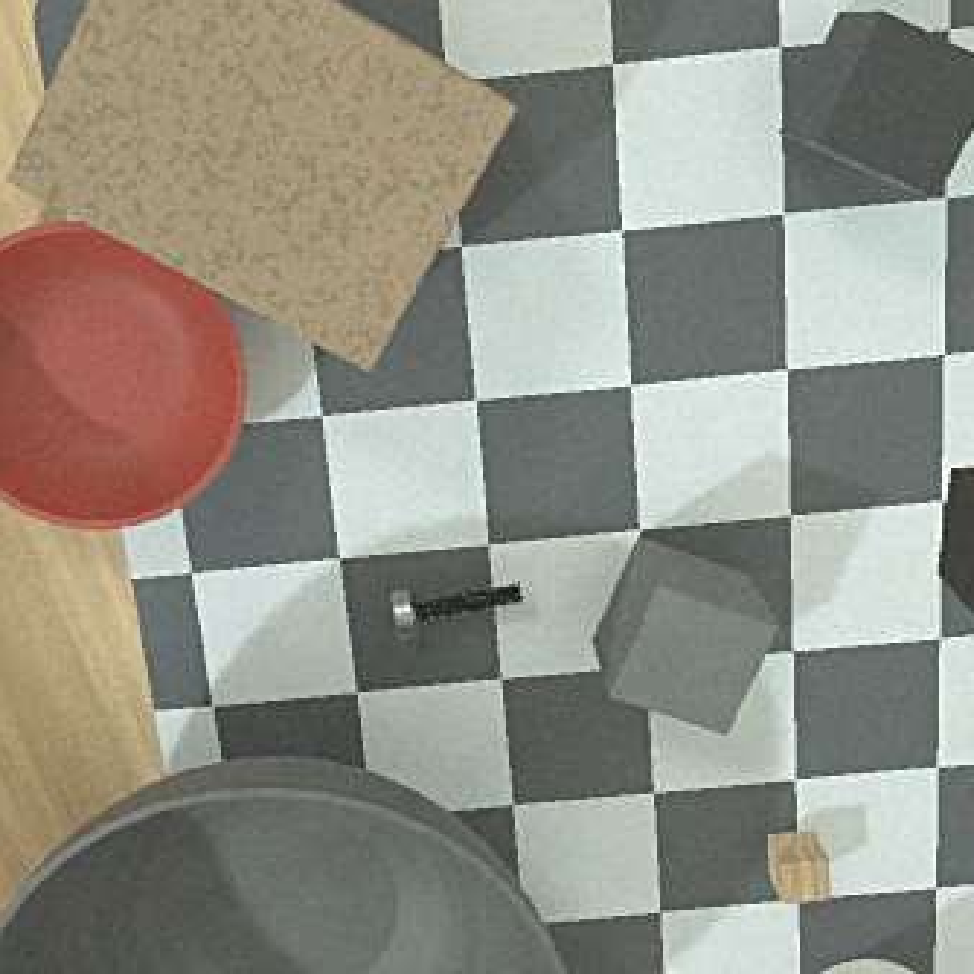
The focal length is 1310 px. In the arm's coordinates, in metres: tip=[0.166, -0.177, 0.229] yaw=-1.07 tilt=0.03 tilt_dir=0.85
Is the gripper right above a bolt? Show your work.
Bolt: pixel (446, 606)
Where the gripper would land: (406, 219)
Offset right in the image ≈ 0.012 m
Offset up in the image ≈ -0.135 m
Image right, in the arm's axes = (cos(yaw), sin(yaw)) = (cos(-1.07), sin(-1.07)) = (0.480, -0.877)
Image up, in the arm's axes = (-sin(yaw), cos(yaw)) = (0.877, 0.480)
Move = offset right · image right + offset up · image up = 0.012 · (0.480, -0.877) + (-0.135) · (0.877, 0.480) = (-0.113, -0.075) m
New position = tip + move = (0.166, -0.177) + (-0.113, -0.075) = (0.053, -0.252) m
Length of the move = √((-0.113)² + (-0.075)²) = 0.136 m
Lined up (within 0.02 m)? 0.136 ≥ 0.02, so no
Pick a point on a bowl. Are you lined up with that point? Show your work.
Bowl: pixel (85, 379)
Where the gripper would land: (406, 219)
Offset right in the image ≈ -0.101 m
Offset up in the image ≈ -0.060 m
Image right, in the arm's axes = (cos(yaw), sin(yaw)) = (cos(-1.07), sin(-1.07)) = (0.480, -0.877)
Image up, in the arm's axes = (-sin(yaw), cos(yaw)) = (0.877, 0.480)
Move = offset right · image right + offset up · image up = -0.101 · (0.480, -0.877) + (-0.060) · (0.877, 0.480) = (-0.101, 0.060) m
New position = tip + move = (0.166, -0.177) + (-0.101, 0.060) = (0.065, -0.117) m
Length of the move = √((-0.101)² + 0.060²) = 0.117 m
Lined up (within 0.02 m)? 0.117 ≥ 0.02, so no
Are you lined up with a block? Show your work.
Block: pixel (891, 100)
Where the gripper would land: (406, 219)
Offset right in the image ≈ 0.132 m
Offset up in the image ≈ 0.026 m
Image right, in the arm's axes = (cos(yaw), sin(yaw)) = (cos(-1.07), sin(-1.07)) = (0.480, -0.877)
Image up, in the arm's axes = (-sin(yaw), cos(yaw)) = (0.877, 0.480)
Move = offset right · image right + offset up · image up = 0.132 · (0.480, -0.877) + 0.026 · (0.877, 0.480) = (0.086, -0.103) m
New position = tip + move = (0.166, -0.177) + (0.086, -0.103) = (0.252, -0.280) m
Length of the move = √(0.086² + (-0.103)²) = 0.134 m
Lined up (within 0.02 m)? 0.134 ≥ 0.02, so no
